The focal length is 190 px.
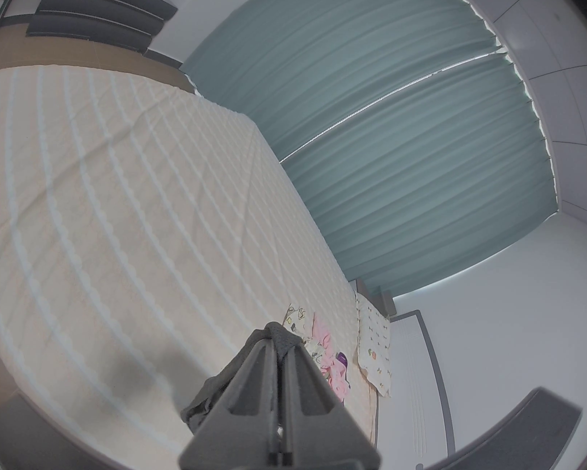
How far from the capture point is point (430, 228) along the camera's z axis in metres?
1.476

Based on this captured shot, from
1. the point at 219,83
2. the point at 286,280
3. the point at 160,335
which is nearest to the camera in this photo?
the point at 160,335

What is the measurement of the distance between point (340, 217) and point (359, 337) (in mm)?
997

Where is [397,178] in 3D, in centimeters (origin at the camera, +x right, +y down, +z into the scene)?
(85.7, -47.0, 142.2)

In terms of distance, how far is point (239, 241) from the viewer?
0.545 m

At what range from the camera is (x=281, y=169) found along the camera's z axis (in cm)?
125.3

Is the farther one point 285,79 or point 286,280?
point 285,79

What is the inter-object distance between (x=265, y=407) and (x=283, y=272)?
2.118 ft

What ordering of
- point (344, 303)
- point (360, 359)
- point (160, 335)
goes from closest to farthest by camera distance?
1. point (160, 335)
2. point (360, 359)
3. point (344, 303)

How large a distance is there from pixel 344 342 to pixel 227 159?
3.383 feet

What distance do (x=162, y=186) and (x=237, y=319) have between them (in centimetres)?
36.7

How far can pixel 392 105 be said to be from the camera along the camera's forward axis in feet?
4.041

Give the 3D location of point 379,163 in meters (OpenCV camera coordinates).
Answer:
(0.699, -0.581, 1.424)

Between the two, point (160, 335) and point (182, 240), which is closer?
point (160, 335)

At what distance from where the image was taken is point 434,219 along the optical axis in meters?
1.442

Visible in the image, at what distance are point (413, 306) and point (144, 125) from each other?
211.1 cm

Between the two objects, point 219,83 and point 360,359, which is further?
point 219,83

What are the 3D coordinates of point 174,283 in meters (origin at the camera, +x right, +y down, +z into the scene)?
(-0.232, 0.093, 0.316)

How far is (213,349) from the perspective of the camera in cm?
32.1

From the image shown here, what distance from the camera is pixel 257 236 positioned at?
64.4 cm

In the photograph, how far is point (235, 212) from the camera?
588 mm

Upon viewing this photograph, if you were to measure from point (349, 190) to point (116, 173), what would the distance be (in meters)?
1.549

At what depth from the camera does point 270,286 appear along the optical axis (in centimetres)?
57.9
